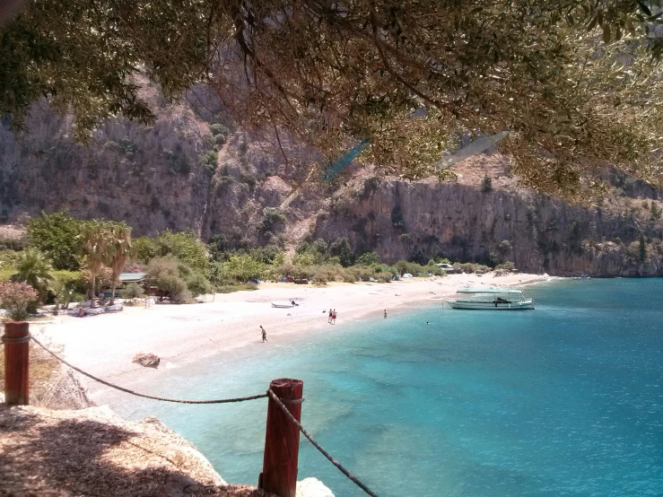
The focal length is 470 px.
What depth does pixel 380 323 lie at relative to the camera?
30.8m

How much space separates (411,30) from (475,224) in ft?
255

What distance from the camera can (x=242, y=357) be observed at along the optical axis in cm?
1895

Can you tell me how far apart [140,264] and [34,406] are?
30790 millimetres

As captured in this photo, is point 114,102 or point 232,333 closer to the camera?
point 114,102

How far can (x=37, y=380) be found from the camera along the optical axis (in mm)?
6621

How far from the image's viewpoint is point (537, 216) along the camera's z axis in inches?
3132

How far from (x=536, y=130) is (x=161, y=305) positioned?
26882mm

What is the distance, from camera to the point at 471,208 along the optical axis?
76500mm

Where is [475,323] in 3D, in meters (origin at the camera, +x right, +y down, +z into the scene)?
(10.14, 5.26, 32.84)

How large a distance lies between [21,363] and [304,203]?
72234 mm

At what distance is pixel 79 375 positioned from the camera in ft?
36.0

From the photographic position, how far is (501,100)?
145 inches

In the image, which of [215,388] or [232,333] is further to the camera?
[232,333]

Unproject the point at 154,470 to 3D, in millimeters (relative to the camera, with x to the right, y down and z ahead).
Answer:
(-1422, 1787, 3764)

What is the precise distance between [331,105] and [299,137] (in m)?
0.68

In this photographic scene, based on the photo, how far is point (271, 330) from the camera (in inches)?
986

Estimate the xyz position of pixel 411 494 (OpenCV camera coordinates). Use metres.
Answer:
(1.53, 4.73, 8.98)

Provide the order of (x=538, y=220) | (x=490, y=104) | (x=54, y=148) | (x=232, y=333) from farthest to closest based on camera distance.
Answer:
(x=538, y=220), (x=54, y=148), (x=232, y=333), (x=490, y=104)

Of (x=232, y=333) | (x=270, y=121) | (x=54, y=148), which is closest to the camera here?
(x=270, y=121)

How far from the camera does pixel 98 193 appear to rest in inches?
2424

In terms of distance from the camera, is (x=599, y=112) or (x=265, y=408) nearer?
(x=599, y=112)

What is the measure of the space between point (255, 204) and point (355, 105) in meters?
68.1
